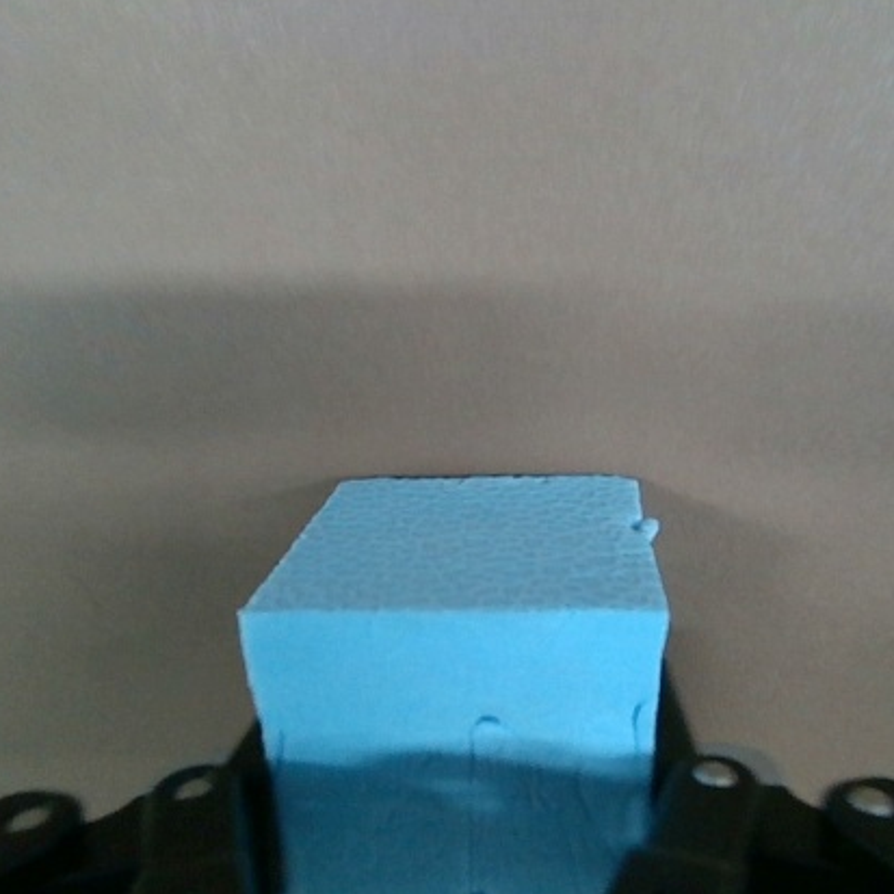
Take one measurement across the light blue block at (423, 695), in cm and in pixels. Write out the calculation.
Physical size ≈ 5.6 cm
Edges: (254, 695), (656, 695)
Size in pixels = 656 - 254 = 402 px
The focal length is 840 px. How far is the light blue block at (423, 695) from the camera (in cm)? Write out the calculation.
Distance = focal length * physical size / size in pixels = 840 * 5.6 / 402 = 11.7 cm
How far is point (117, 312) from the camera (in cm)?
16.5
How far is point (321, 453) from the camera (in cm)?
16.8
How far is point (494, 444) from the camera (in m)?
0.164
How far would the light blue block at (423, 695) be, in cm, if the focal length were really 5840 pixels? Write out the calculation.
Distance = focal length * physical size / size in pixels = 5840 * 5.6 / 402 = 81.4 cm
